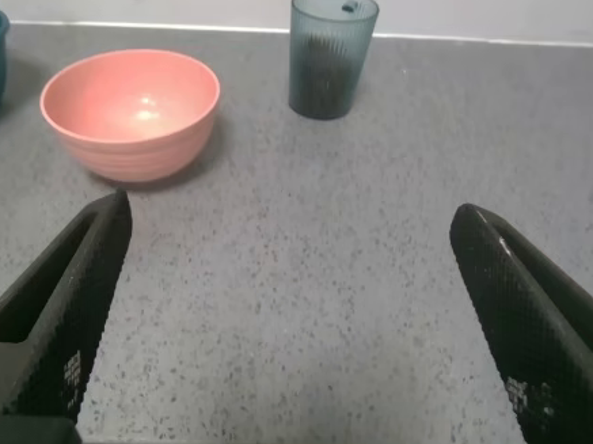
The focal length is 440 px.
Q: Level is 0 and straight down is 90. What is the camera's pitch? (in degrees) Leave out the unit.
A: 45
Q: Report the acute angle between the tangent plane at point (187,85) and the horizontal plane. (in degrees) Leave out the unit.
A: 68
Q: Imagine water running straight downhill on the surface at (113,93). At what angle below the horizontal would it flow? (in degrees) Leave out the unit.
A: 69
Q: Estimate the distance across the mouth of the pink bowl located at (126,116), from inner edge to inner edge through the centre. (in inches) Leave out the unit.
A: 5.4
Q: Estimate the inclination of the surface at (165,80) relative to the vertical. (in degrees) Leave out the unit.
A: 20
